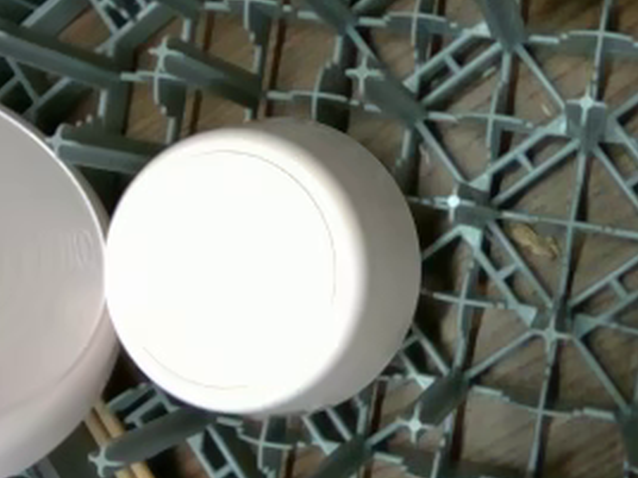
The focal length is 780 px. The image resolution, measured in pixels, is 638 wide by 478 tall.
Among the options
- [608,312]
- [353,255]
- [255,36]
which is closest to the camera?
[353,255]

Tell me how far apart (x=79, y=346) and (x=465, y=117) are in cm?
17.7

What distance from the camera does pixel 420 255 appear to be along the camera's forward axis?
29.9cm

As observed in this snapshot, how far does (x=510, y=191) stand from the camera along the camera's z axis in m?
0.315

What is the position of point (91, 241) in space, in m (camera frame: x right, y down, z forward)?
(-0.092, 0.001, 0.330)

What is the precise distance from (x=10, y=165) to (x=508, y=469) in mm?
241

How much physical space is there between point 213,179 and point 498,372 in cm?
14.5

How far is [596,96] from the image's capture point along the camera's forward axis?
0.308m

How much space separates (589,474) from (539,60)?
175 mm

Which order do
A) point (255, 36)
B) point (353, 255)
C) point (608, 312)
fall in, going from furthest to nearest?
point (255, 36) → point (608, 312) → point (353, 255)

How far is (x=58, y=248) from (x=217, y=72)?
98mm

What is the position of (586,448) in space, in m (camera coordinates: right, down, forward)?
(0.112, 0.088, 0.312)

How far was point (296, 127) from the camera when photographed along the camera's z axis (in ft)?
0.940

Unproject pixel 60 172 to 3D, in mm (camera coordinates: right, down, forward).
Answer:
(-108, -28, 340)

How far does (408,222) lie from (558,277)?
0.231ft

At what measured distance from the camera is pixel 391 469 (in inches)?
13.33

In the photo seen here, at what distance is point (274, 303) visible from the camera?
0.264m

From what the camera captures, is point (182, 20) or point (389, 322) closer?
point (389, 322)

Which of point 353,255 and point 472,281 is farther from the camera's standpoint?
point 472,281

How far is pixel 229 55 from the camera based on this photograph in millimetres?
368

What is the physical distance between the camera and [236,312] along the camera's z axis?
26.9 cm

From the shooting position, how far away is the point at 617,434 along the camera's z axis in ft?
1.006

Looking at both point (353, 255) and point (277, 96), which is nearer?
point (353, 255)
